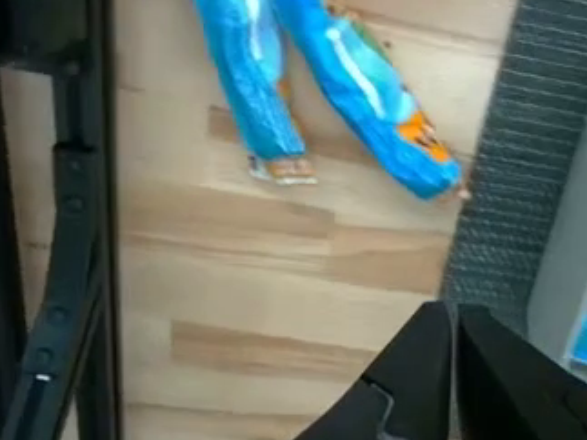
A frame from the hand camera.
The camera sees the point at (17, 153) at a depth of 326 mm.
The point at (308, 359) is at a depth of 357 mm.
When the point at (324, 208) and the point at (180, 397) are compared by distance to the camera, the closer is the point at (324, 208).
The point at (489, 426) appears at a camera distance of 74 mm.
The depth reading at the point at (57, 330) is 305 mm.
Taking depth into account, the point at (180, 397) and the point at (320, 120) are 204 mm apart.
